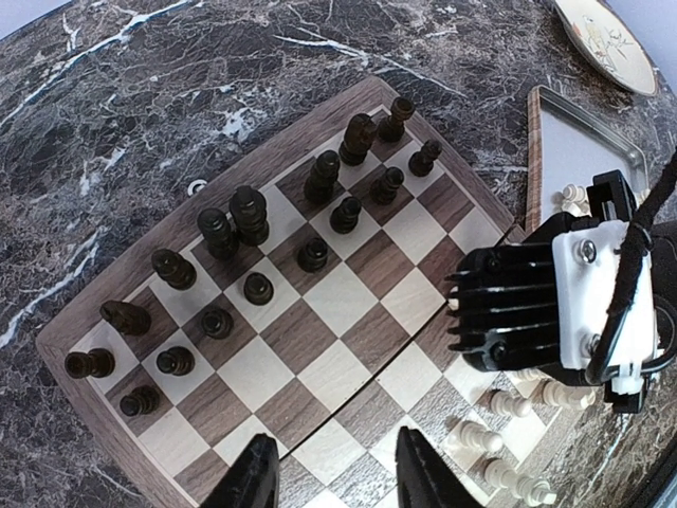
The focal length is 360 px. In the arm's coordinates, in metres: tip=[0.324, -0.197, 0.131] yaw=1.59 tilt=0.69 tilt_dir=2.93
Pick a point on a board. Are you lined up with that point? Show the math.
Board: at (344, 360)
Going straight down, the gripper lands at: (304, 401)
Offset right in the picture ≈ 0.021 m
Offset up in the picture ≈ 0.022 m
Picture right, in the arm's axes = (cos(yaw), sin(yaw)) = (cos(1.59), sin(1.59)) = (-0.019, 1.000)
Picture up, in the arm's axes = (-sin(yaw), cos(yaw)) = (-1.000, -0.019)
Move = offset right · picture right + offset up · picture up = 0.021 · (-0.019, 1.000) + 0.022 · (-1.000, -0.019) = (-0.022, 0.021) m
Goal = tip + move = (0.324, -0.197) + (-0.022, 0.021) = (0.302, -0.176) m
Length of the move = √((-0.022)² + 0.021²) = 0.030 m
Lined up (within 0.02 m)? 0.030 ≥ 0.02, so no
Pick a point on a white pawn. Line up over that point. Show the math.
White pawn: at (504, 404)
Going straight down, the gripper lands at: (304, 401)
Offset right in the picture ≈ 0.116 m
Offset up in the picture ≈ -0.011 m
Picture right, in the arm's axes = (cos(yaw), sin(yaw)) = (cos(1.59), sin(1.59)) = (-0.019, 1.000)
Picture up, in the arm's axes = (-sin(yaw), cos(yaw)) = (-1.000, -0.019)
Move = offset right · picture right + offset up · picture up = 0.116 · (-0.019, 1.000) + (-0.011) · (-1.000, -0.019) = (0.009, 0.116) m
Goal = tip + move = (0.324, -0.197) + (0.009, 0.116) = (0.333, -0.081) m
Length of the move = √(0.009² + 0.116²) = 0.116 m
Already lined up (within 0.02 m)? 0.116 ≥ 0.02, so no
